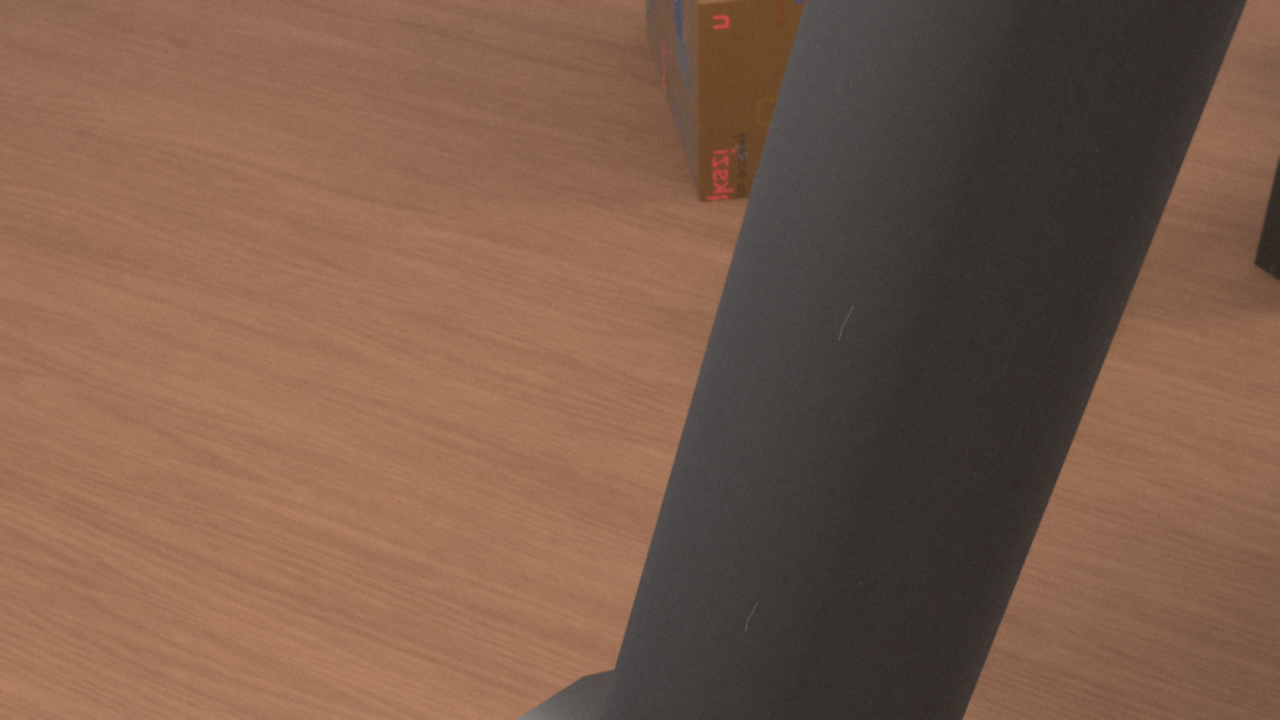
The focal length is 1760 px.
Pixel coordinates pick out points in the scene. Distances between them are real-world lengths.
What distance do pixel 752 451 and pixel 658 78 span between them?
0.625m

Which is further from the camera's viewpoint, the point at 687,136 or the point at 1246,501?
the point at 687,136

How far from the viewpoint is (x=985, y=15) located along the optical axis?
0.746 ft

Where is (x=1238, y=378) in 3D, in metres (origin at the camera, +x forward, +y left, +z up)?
(0.678, -0.230, -0.007)

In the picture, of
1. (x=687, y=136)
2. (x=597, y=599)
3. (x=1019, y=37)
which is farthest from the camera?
(x=687, y=136)

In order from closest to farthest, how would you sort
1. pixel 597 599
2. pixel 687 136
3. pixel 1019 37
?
pixel 1019 37 < pixel 597 599 < pixel 687 136

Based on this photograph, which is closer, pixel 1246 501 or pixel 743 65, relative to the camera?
pixel 1246 501

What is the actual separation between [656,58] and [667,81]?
36 millimetres

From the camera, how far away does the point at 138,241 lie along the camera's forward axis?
0.771 meters

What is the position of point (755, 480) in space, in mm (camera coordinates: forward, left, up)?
(264, -17, -18)

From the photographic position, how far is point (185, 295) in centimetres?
73.8

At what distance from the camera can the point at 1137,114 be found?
234 millimetres

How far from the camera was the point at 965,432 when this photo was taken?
25.2 centimetres

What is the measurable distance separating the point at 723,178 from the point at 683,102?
1.79 inches

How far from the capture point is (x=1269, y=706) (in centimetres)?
55.2

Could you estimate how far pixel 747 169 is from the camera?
77.5 centimetres

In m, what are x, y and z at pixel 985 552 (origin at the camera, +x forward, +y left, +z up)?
(0.266, -0.052, -0.029)

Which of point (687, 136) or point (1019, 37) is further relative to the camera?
point (687, 136)

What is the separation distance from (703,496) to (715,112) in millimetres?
498

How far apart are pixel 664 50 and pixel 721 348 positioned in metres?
0.589

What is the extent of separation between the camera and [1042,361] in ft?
0.821

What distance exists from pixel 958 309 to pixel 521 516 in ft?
1.310

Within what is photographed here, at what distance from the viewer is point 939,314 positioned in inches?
9.60
